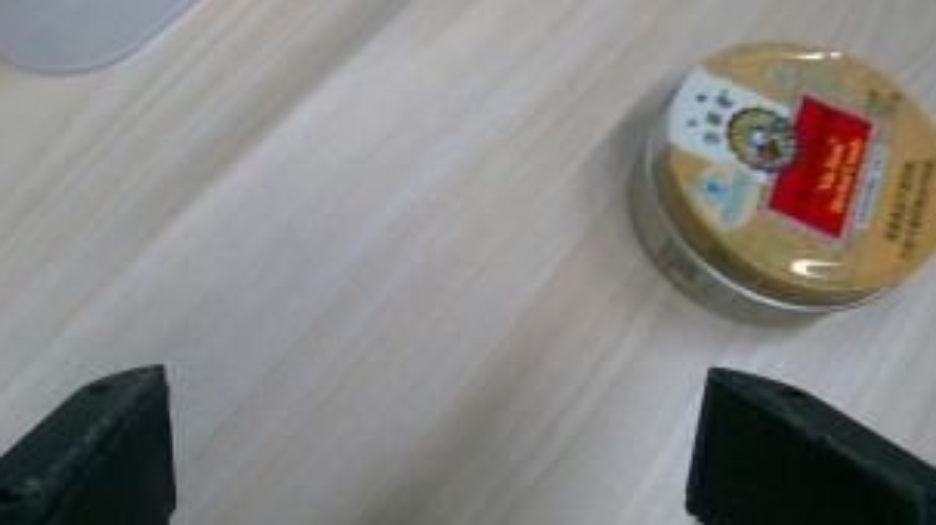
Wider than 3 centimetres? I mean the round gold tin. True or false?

True.

